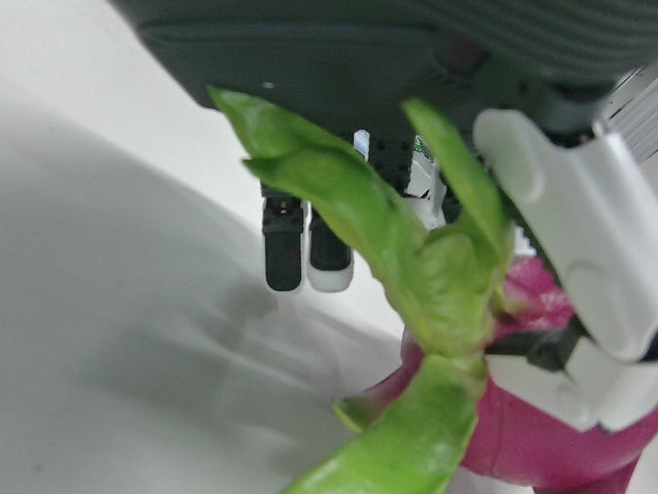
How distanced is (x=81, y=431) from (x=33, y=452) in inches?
0.62

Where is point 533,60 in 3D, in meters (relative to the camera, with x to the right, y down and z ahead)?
(0.030, -0.027, 0.070)

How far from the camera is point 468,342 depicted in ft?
0.445

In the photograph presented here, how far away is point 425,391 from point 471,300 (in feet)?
0.103

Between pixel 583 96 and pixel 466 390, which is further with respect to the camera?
pixel 466 390

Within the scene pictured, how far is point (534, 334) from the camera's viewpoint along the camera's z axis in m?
0.127

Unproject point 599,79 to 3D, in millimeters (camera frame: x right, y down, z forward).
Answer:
(42, -26, 74)

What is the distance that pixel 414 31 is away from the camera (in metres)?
0.084

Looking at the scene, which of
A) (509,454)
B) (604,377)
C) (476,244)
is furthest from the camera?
(509,454)

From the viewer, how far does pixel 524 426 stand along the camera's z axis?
169mm

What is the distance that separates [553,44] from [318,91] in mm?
48

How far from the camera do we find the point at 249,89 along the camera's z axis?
10.4 cm

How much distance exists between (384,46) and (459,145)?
0.091 feet

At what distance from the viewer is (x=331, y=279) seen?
0.209 metres

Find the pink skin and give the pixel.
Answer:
(535, 432)

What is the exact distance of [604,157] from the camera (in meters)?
0.083

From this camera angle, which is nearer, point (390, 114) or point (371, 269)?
point (390, 114)

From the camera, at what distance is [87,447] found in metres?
0.166
